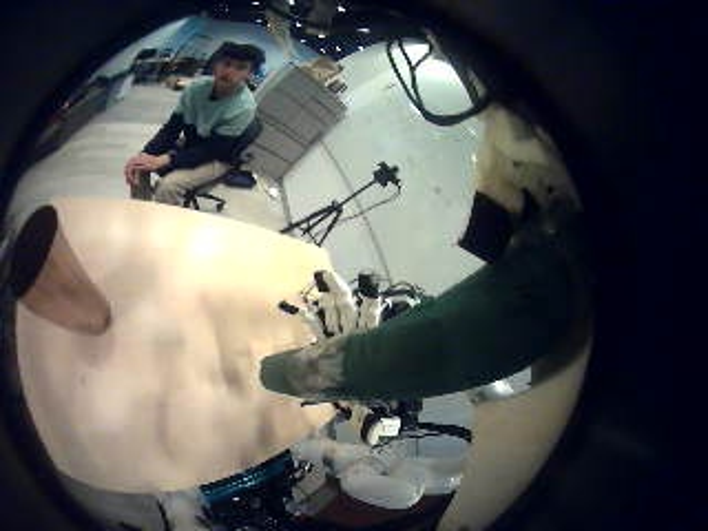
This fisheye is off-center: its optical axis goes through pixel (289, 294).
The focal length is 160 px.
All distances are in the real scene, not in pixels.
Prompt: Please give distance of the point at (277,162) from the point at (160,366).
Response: 2.450 meters

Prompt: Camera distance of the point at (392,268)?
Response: 1.037 meters

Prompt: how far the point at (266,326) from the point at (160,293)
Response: 0.304 meters

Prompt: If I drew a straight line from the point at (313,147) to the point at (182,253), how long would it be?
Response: 2.207 meters

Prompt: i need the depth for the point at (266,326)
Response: 0.494 meters

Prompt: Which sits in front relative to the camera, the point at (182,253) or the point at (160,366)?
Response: The point at (160,366)

